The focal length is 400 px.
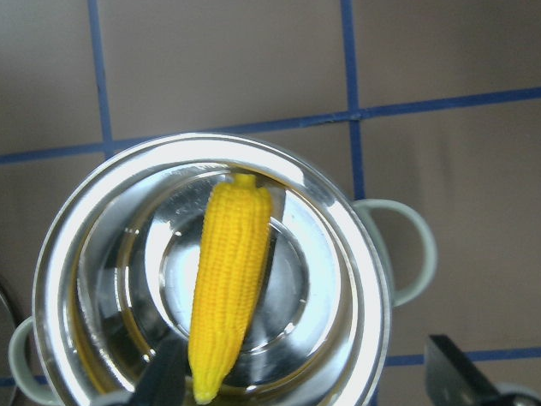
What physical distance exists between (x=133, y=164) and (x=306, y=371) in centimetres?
20.0

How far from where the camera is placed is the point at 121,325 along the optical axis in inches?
12.66

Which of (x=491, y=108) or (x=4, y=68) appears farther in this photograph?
(x=4, y=68)

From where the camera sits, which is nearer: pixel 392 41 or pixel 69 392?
pixel 69 392

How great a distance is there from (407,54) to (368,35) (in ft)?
0.129

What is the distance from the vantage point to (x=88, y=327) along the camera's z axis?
0.295 m

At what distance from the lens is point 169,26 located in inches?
15.02

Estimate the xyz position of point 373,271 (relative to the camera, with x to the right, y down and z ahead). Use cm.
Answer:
(6.5, 4.3, 24.7)

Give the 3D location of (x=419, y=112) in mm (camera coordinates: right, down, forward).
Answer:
(136, -83, 361)

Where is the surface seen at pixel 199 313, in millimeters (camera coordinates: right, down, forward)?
(-54, 84, 300)

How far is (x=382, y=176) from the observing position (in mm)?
369

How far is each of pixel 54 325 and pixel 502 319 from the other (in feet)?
1.239

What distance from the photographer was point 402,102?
362mm

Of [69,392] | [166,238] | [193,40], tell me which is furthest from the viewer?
[193,40]

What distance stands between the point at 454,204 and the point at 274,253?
0.566ft

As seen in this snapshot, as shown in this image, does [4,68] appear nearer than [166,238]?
No

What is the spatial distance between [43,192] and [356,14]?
35.4 centimetres

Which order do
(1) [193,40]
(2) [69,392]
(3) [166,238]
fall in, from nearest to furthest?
1. (2) [69,392]
2. (3) [166,238]
3. (1) [193,40]

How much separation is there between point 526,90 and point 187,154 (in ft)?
1.003

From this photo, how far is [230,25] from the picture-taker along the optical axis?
375mm

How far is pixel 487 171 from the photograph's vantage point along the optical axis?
35.8 cm

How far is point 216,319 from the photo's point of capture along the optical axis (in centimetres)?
29.6

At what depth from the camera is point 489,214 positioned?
1.183 ft
